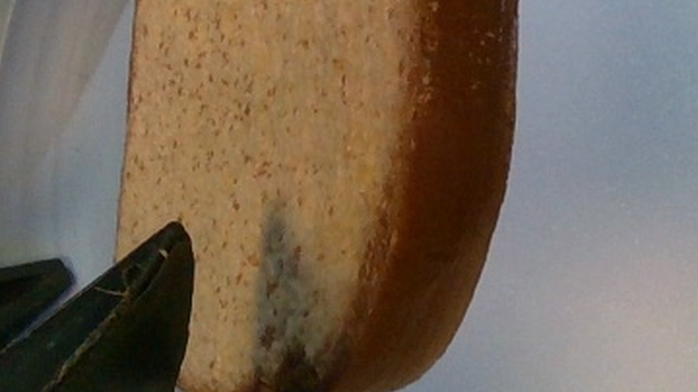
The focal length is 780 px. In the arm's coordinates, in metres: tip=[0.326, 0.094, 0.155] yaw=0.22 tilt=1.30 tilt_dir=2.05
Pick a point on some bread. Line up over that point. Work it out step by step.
Bread: pixel (322, 98)
Spot straight below the gripper: (506, 256)
Error right in the picture ~ -0.016 m
Error up in the picture ~ 0.023 m
Picture right, in the arm's axes = (cos(yaw), sin(yaw)) = (cos(0.22), sin(0.22)) = (0.976, 0.218)
Picture up, in the arm's axes = (-sin(yaw), cos(yaw)) = (-0.218, 0.976)
Move = error right * picture right + error up * picture up = -0.016 * (0.976, 0.218) + 0.023 * (-0.218, 0.976) = (-0.021, 0.019) m
Target = tip + move = (0.326, 0.094) + (-0.021, 0.019) = (0.305, 0.113) m
Distance to move = sqrt((-0.021)**2 + 0.019**2) = 0.028 m
Lined up already (within 0.02 m)? 0.028 >= 0.02, so no
